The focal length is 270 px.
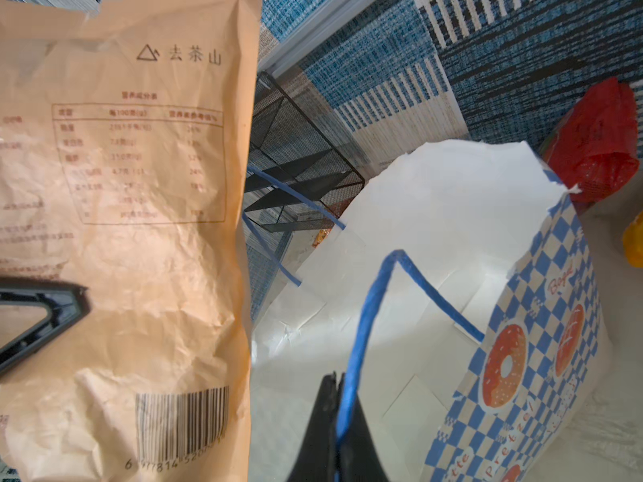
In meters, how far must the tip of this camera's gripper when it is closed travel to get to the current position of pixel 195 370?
0.08

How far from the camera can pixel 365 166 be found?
2.104 feet

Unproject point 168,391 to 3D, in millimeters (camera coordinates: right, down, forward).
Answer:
(-74, 69, 138)

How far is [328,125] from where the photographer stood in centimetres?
58.0

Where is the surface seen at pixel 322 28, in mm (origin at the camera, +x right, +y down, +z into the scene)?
(3, -269, 364)

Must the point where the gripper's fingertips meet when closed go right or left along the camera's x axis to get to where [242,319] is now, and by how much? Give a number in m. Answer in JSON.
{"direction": "left", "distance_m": 0.045}

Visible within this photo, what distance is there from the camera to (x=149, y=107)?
0.13 m

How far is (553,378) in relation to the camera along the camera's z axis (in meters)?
0.19

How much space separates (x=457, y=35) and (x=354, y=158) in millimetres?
306

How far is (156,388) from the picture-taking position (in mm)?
138

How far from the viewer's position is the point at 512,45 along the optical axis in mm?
339

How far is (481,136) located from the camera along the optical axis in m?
0.46

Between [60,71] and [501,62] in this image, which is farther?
[501,62]

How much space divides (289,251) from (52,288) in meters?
0.73

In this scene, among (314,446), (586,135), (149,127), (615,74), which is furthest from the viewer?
(615,74)

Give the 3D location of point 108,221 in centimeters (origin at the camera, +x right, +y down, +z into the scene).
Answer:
(-9.9, -0.8, 13.3)

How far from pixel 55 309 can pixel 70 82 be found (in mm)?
103

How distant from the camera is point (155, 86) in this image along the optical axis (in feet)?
0.42

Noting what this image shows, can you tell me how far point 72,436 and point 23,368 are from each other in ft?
0.14

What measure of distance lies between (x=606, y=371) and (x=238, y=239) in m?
0.41

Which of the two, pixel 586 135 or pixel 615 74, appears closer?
pixel 586 135

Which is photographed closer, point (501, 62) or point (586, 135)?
point (586, 135)

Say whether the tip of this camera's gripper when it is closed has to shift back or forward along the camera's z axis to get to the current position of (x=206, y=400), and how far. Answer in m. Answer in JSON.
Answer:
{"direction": "forward", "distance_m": 0.047}

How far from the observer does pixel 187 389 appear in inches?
5.45

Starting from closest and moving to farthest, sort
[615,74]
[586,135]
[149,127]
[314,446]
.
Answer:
1. [314,446]
2. [149,127]
3. [586,135]
4. [615,74]

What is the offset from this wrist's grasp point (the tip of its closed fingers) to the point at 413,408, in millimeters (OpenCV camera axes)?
(135, 186, 308)

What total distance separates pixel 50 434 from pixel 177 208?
4.91 inches
